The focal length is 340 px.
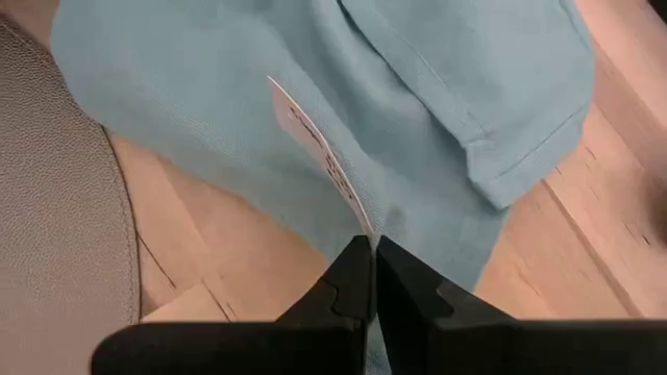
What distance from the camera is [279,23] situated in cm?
18.3

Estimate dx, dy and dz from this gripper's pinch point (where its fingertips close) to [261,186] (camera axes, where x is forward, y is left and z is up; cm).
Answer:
(6.1, 4.8, 2.0)

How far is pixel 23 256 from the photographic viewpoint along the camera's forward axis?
156mm

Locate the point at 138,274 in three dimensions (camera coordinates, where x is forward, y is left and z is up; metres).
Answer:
(0.160, 0.094, -0.041)

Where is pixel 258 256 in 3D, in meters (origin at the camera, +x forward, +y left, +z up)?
(0.168, 0.038, -0.033)

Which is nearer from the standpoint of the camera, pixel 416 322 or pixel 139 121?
pixel 416 322

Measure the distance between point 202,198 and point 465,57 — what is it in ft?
0.518

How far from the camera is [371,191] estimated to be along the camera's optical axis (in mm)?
175

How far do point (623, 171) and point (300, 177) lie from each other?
7.47 inches

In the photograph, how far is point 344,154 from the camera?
175 millimetres

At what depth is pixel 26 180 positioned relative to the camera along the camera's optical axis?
162 millimetres

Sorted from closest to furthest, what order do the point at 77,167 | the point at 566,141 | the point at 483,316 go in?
the point at 483,316 < the point at 77,167 < the point at 566,141

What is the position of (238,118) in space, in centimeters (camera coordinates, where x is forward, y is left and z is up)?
(17.3, 5.0, 3.6)

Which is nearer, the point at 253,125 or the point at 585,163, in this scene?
the point at 253,125

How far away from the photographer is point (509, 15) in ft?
0.630

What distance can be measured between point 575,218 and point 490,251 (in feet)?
0.187

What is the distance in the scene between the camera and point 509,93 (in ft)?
0.602

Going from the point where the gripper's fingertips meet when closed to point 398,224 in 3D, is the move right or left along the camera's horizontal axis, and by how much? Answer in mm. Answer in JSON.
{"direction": "right", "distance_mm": 22}

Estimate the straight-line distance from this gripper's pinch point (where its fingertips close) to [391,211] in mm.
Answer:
70

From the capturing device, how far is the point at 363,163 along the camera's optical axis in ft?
0.586

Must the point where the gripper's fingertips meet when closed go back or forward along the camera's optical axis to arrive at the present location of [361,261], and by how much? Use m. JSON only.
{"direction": "back", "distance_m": 0.026}

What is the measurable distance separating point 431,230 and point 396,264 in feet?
0.343

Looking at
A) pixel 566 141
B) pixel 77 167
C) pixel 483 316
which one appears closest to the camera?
pixel 483 316

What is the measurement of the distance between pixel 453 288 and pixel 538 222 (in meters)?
0.147

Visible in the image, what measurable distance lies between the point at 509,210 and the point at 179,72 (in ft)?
0.623

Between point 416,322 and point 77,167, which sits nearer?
point 416,322

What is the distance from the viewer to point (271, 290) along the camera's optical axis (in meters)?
0.166
